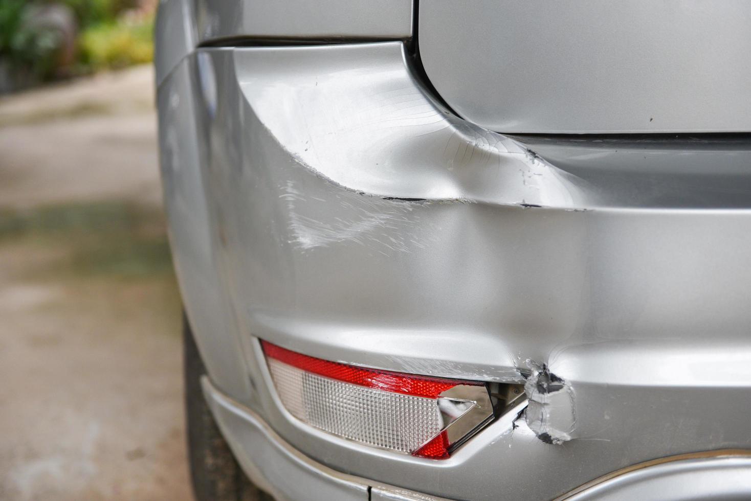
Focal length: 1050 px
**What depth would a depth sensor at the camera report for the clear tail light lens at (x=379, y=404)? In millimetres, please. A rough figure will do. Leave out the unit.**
961

